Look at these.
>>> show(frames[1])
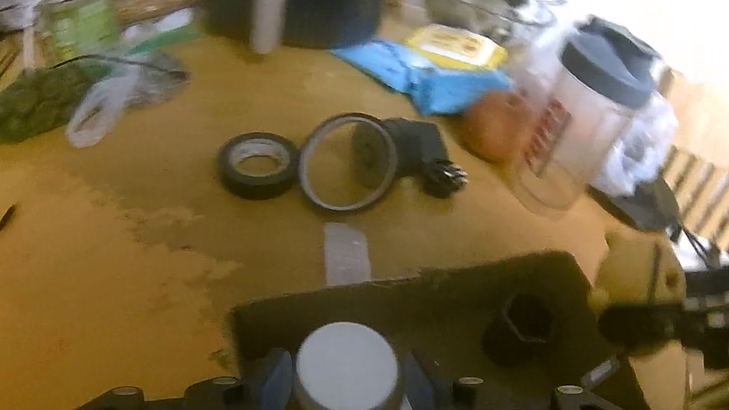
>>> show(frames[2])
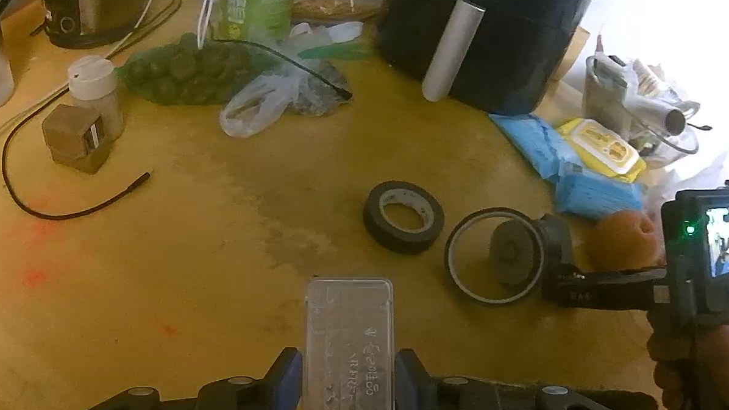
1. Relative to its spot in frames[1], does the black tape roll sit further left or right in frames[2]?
Right.
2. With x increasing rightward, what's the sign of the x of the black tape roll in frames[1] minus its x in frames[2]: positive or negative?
Negative.
